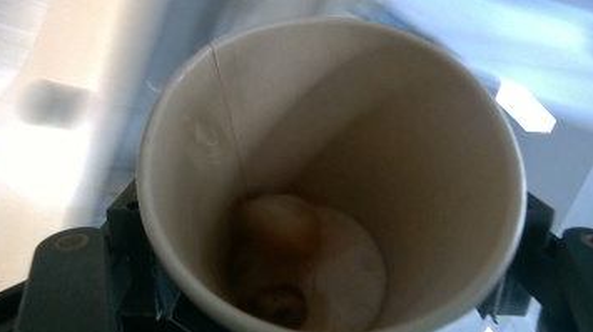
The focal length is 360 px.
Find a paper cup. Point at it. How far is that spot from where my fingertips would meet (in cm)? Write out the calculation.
Where the fingertips would meet: pixel (308, 164), depth: about 11.2 cm
Paper cup: pixel (331, 186), depth: about 15.5 cm
Ahead = object depth - fingertip depth = 15.5 - 11.2 = 4.3 cm
Right of the fingertips: about 1.3 cm
Down from the fingertips: about 1.2 cm
Straight-line distance = sqrt(ahead^2 + right^2 + down^2) = sqrt(4.3^2 + 1.3^2 + 1.2^2) = 4.6 cm
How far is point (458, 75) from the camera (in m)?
0.084
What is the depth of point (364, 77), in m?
0.103
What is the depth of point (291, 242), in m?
0.125
